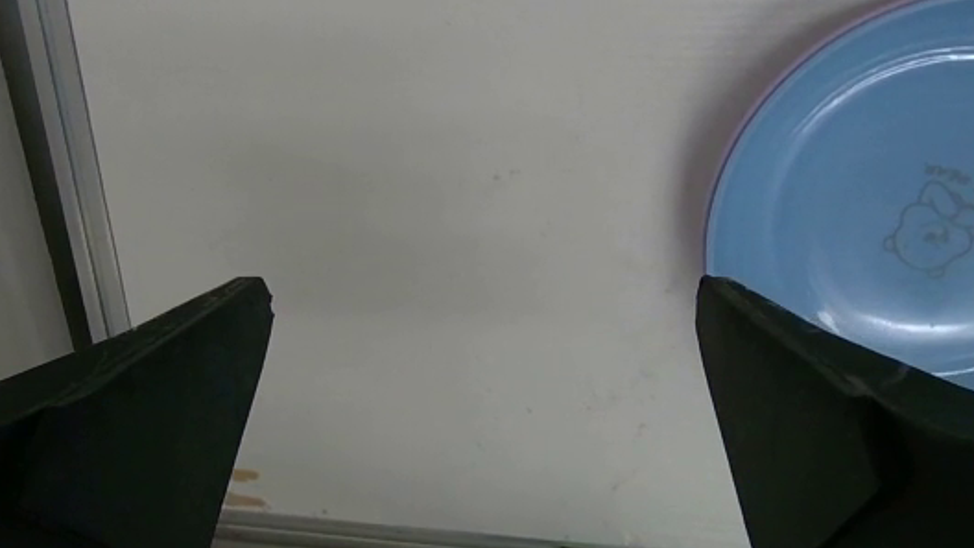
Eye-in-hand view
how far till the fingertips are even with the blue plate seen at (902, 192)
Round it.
4 in
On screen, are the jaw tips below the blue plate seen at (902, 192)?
Yes
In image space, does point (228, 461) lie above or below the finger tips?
Below
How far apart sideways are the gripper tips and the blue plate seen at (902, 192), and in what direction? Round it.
Right: 7 in
